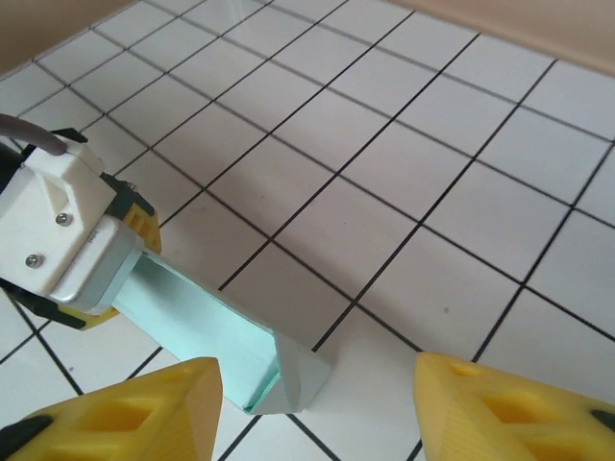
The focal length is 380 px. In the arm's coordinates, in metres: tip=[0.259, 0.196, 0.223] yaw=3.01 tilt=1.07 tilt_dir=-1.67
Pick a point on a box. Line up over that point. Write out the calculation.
Box: at (207, 326)
Spot straight below the gripper: (334, 452)
Gap right in the picture: about -0.063 m
Gap up in the picture: about 0.051 m
Picture right, in the arm's axes = (cos(yaw), sin(yaw)) = (cos(3.01), sin(3.01)) = (-0.991, 0.131)
Picture up, in the arm's axes = (-sin(yaw), cos(yaw)) = (-0.131, -0.991)
Move = gap right * picture right + gap up * picture up = -0.063 * (-0.991, 0.131) + 0.051 * (-0.131, -0.991) = (0.056, -0.059) m
New position = tip + move = (0.259, 0.196) + (0.056, -0.059) = (0.315, 0.137) m
Length of the move = sqrt(0.056^2 + (-0.059)^2) = 0.081 m
Lined up before the move (within 0.02 m)? 0.081 >= 0.02, so no
